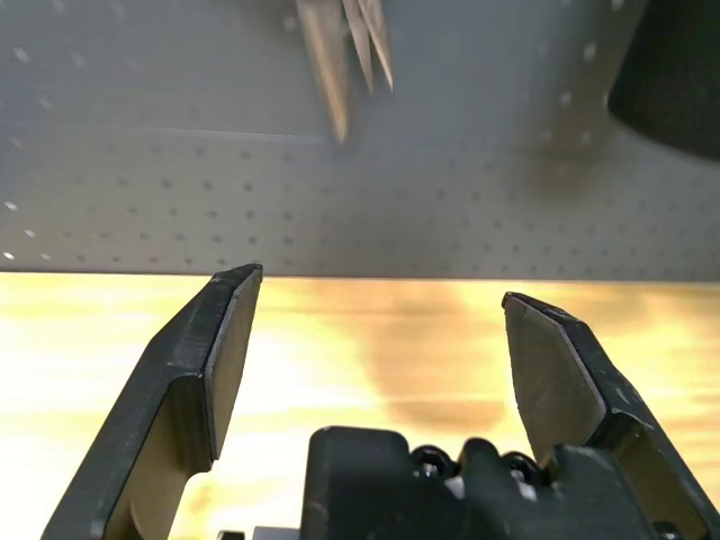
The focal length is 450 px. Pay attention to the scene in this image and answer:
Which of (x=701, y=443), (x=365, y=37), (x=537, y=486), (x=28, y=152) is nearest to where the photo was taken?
(x=537, y=486)

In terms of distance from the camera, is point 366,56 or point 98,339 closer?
point 366,56

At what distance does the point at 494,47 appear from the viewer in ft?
0.684

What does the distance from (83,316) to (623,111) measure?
345 millimetres

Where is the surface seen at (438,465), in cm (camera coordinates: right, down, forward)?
(1.2, 2.8, 6.5)

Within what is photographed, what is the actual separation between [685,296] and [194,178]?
38.5cm

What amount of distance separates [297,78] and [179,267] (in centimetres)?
16.4

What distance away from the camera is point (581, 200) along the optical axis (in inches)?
11.51

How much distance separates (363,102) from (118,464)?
20.1 centimetres

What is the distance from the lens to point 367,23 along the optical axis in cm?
18.3

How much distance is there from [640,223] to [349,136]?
0.719 feet

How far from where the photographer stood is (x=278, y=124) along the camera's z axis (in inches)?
9.12

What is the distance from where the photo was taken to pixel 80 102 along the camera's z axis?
21.5 centimetres

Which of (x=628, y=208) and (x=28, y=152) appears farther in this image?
(x=628, y=208)

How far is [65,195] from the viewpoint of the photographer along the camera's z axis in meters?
0.257

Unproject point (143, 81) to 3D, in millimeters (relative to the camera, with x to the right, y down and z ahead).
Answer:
(-102, -90, 210)

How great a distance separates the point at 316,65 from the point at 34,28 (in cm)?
12.0

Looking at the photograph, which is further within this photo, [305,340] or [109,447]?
[305,340]

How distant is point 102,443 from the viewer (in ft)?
0.210

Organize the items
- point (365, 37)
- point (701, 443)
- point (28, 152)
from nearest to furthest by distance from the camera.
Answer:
1. point (365, 37)
2. point (28, 152)
3. point (701, 443)

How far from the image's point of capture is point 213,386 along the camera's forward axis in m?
0.081

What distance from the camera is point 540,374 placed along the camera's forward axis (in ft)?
0.332

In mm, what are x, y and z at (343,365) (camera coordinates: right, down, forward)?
(-11, 65, 309)
